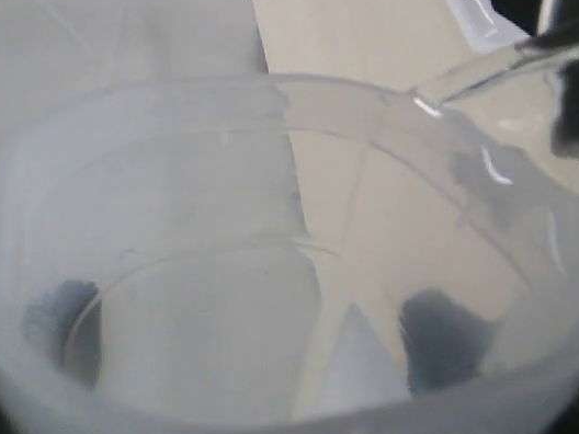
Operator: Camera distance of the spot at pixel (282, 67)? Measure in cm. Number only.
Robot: 51.1
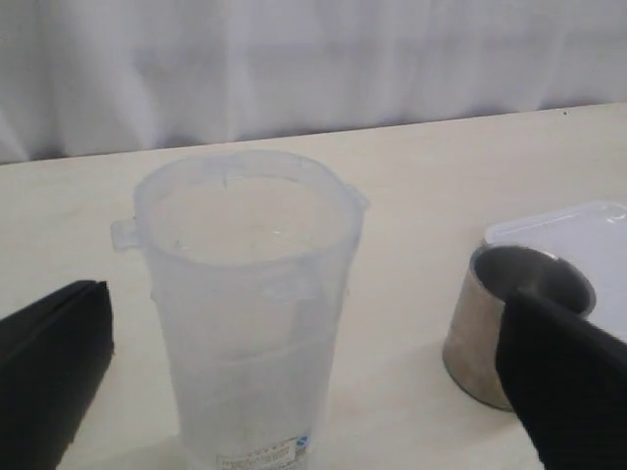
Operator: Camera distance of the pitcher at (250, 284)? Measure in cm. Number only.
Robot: 14.2
